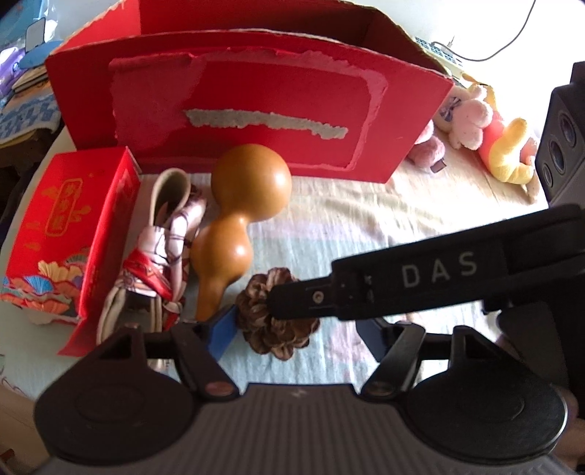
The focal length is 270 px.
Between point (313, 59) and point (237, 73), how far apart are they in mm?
47

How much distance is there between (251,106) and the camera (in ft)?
0.546

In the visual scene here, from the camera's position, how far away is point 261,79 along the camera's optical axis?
14.8 centimetres

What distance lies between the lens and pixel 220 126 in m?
0.178

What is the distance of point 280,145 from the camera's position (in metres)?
0.206

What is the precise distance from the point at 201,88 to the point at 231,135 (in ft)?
0.157

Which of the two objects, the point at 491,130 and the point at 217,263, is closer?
the point at 217,263

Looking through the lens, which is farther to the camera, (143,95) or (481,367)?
(143,95)

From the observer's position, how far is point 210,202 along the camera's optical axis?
21.1cm

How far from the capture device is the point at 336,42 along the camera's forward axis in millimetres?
128

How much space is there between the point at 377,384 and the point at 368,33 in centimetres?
36.0

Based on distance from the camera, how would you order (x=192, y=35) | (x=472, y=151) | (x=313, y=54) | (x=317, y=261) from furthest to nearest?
1. (x=472, y=151)
2. (x=317, y=261)
3. (x=313, y=54)
4. (x=192, y=35)

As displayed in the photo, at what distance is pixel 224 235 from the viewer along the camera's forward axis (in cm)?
17.1

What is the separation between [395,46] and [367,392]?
11.80 inches

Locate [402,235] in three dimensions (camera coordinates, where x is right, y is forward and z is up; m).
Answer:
(0.089, 0.240, 0.011)

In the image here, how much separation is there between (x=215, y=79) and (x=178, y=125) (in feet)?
0.156

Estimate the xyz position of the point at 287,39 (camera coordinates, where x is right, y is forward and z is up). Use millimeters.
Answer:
(-10, 123, 118)

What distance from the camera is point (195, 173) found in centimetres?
21.9

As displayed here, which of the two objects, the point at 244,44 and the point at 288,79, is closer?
the point at 244,44

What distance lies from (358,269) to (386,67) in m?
0.139

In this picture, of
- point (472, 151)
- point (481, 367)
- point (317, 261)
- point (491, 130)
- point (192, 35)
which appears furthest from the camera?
point (472, 151)

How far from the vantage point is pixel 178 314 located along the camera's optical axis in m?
0.157

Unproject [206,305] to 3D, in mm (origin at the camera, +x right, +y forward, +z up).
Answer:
(-61, 161, -36)
